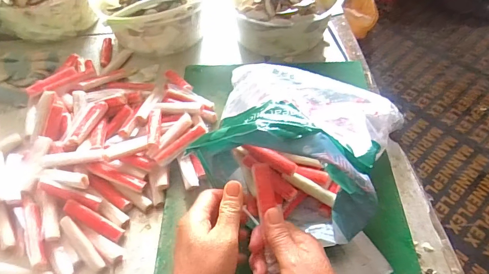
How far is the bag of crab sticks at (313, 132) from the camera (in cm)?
48.2
